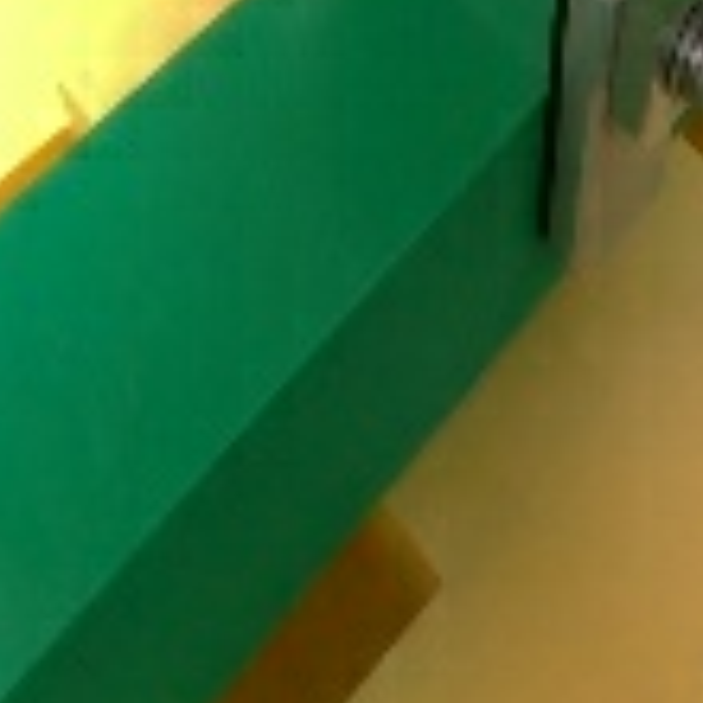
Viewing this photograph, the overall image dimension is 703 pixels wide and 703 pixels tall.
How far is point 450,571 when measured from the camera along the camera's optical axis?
13.4 cm

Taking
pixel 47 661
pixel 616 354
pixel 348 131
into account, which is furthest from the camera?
pixel 616 354

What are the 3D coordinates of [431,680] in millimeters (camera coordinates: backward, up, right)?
(-128, -32, 10)

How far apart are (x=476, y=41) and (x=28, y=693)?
0.07 m

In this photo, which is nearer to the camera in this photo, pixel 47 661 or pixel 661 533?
pixel 47 661

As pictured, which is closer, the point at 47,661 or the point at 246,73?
the point at 47,661

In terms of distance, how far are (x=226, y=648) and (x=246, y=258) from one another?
3.6cm

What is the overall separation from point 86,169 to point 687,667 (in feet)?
0.29

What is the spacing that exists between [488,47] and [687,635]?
6.3cm

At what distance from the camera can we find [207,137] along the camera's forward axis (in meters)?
0.12

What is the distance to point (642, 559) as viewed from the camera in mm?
133

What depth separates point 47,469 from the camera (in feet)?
0.34

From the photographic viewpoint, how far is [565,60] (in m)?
0.11

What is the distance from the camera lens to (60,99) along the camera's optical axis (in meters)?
0.18

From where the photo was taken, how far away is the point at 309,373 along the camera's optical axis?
10.8cm

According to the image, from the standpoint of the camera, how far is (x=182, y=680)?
4.64 inches

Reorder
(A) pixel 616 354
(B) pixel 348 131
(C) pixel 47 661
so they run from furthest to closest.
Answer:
(A) pixel 616 354, (B) pixel 348 131, (C) pixel 47 661

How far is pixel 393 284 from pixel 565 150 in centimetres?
2.6

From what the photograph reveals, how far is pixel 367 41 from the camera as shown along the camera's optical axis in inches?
4.88

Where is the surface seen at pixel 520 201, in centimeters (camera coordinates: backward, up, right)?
(-12.6, 1.4, 2.2)

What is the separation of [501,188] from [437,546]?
38mm

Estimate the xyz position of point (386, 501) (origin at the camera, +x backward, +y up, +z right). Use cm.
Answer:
(-13.8, -1.6, 0.5)

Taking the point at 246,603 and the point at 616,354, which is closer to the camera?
the point at 246,603
